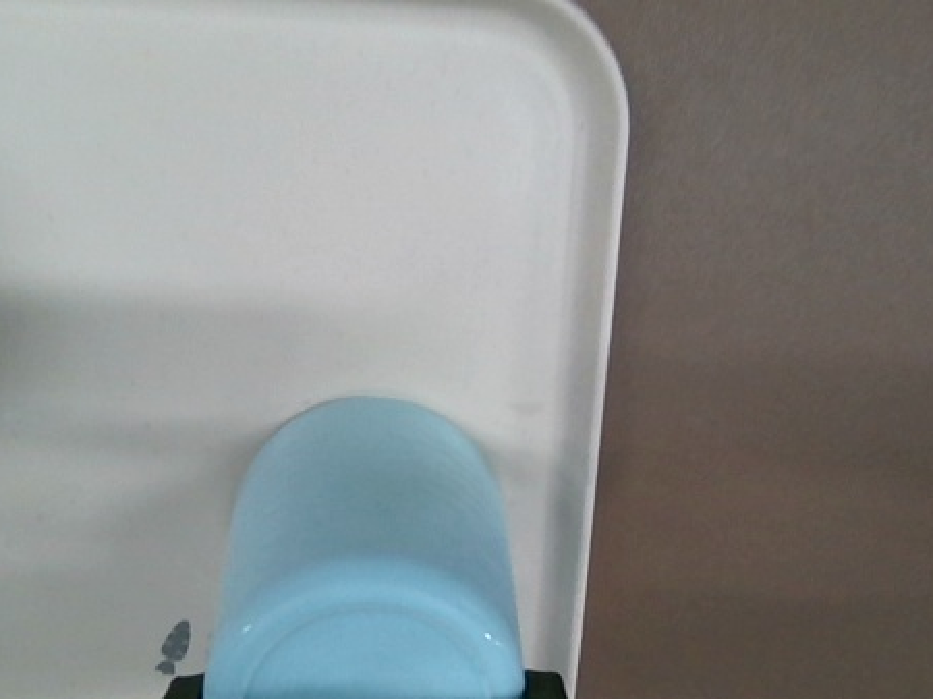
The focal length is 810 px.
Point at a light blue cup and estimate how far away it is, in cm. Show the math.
Position in the image: (363, 677)
Edges: (218, 621), (517, 621)
Size in the image = 517 − 218 = 299 px
Actual size ≈ 5.3 cm
Distance = focal length × actual size ÷ size in the image = 810 × 5.3 ÷ 299 = 14.4 cm
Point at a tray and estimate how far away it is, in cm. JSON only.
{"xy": [115, 206], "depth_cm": 19.4}
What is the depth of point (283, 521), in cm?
15.7
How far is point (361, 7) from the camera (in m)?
0.19
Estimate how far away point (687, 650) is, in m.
0.23
